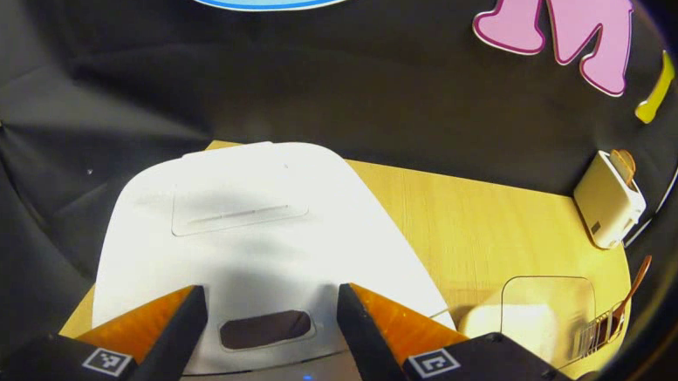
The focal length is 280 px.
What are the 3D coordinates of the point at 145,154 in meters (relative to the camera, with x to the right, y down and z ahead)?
(-0.435, -0.091, 0.520)

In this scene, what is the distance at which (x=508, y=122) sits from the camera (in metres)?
0.406

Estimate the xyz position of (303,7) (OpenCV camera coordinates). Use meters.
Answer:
(-0.028, -0.245, 0.264)

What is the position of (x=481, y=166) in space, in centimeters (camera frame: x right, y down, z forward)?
(29.4, -4.9, 51.9)

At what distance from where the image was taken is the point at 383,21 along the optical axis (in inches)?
11.30

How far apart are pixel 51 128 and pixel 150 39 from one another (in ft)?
1.096

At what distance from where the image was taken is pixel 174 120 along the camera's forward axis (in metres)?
0.489

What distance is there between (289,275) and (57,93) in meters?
0.600

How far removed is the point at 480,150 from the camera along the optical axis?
47.6cm

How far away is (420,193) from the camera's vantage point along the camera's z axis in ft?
1.773

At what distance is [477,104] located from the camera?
0.386 m

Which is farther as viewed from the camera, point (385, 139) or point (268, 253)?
point (385, 139)

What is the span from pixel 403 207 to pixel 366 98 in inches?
9.08

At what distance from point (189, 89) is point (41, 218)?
1.664ft

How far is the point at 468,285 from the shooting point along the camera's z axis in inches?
15.31

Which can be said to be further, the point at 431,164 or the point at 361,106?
the point at 431,164

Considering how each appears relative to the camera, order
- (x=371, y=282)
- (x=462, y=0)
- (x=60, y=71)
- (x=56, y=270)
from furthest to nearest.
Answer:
(x=56, y=270) → (x=60, y=71) → (x=462, y=0) → (x=371, y=282)

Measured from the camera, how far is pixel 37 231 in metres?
0.347

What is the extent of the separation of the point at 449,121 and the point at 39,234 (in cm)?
89.9

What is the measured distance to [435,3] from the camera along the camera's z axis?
25.5 centimetres

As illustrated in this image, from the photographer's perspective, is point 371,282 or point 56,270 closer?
point 371,282

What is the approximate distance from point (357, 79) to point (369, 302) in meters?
0.338

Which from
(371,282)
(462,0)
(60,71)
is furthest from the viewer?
(60,71)
